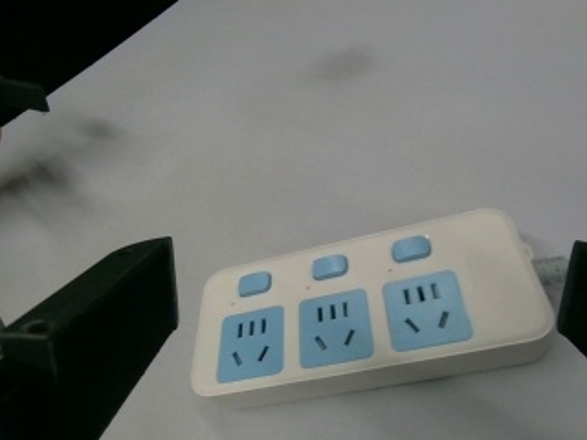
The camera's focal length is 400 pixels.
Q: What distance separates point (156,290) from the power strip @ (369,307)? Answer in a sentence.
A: My estimate is 117 millimeters.
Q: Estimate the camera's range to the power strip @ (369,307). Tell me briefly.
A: Around 181 millimeters.
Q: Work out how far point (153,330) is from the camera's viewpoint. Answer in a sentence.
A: That's 85 millimeters.
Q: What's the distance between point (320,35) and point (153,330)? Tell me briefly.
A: About 399 millimeters, straight-line.
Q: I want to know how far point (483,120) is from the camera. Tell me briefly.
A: Around 261 millimeters.
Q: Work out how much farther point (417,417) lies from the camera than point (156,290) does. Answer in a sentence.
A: It's 86 millimeters farther away.
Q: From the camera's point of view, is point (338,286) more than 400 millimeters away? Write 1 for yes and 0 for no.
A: 0
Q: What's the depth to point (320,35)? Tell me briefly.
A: About 415 millimeters from the camera.
